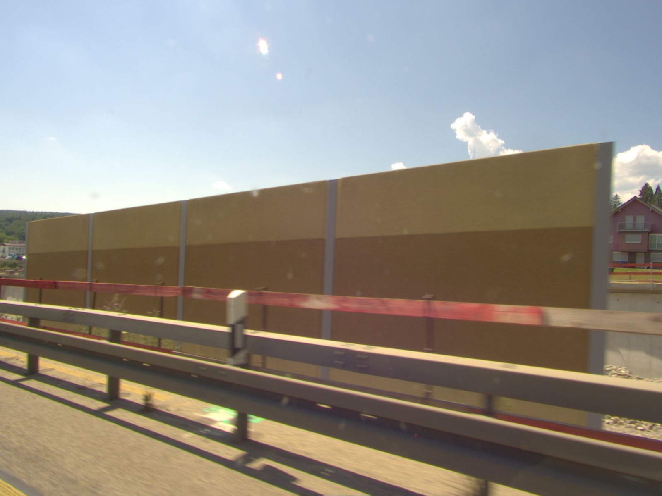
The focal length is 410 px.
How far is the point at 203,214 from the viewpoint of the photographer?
11.2 m

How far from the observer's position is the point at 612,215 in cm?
598

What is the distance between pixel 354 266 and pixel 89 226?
35.6ft

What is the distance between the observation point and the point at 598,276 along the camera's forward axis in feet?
19.8

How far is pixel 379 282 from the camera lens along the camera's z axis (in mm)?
8073

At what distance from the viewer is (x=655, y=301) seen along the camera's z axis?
2227 cm

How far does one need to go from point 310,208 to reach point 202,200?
3.66 metres

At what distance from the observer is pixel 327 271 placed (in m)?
8.84

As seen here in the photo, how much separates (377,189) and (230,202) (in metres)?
4.26

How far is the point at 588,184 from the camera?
243 inches

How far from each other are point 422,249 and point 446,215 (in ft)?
2.46

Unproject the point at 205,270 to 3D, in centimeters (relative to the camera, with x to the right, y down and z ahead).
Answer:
(-336, 59, 1100)

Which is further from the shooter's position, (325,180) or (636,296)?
(636,296)

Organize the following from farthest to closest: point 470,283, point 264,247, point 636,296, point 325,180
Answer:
point 636,296
point 264,247
point 325,180
point 470,283

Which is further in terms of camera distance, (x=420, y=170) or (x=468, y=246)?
(x=420, y=170)

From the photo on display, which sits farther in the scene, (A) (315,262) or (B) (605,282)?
(A) (315,262)

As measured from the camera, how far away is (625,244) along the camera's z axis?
60010 mm

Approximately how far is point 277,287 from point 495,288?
4.90 meters

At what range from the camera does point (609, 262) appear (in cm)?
596

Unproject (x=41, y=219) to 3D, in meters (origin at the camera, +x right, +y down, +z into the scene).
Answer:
(-11.47, -1.07, 16.56)

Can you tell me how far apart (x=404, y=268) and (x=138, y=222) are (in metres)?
9.05

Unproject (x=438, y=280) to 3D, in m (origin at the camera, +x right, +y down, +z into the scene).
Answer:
(1.98, 0.58, 7.40)

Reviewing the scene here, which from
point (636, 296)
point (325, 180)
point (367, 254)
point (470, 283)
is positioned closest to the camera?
point (470, 283)
